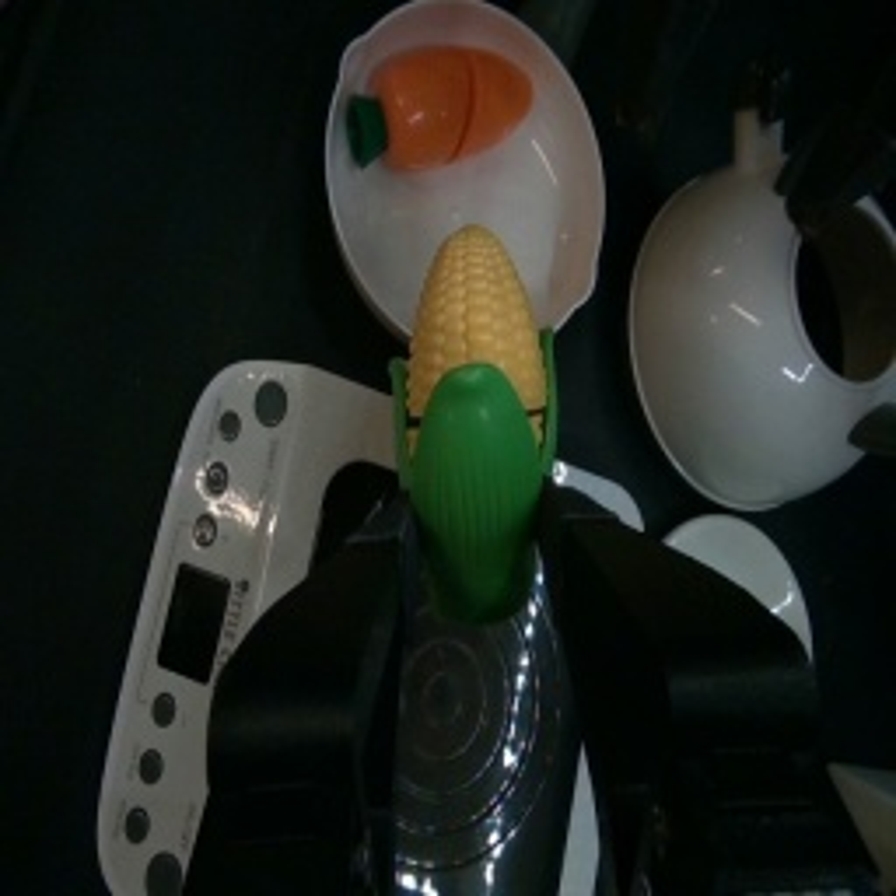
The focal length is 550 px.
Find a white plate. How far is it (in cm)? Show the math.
Pixel: (540, 187)
Edge pixels: (326, 172), (599, 159)
Size in pixels = √((599 - 326)² + (172 - 159)²) = 273 px
True size ≈ 11.7 cm
Distance from the camera = focal length · true size / size in pixels = 550 · 11.7 / 273 = 23.6 cm
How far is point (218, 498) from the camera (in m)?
0.200
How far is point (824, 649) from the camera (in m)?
0.265
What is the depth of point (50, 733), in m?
0.199
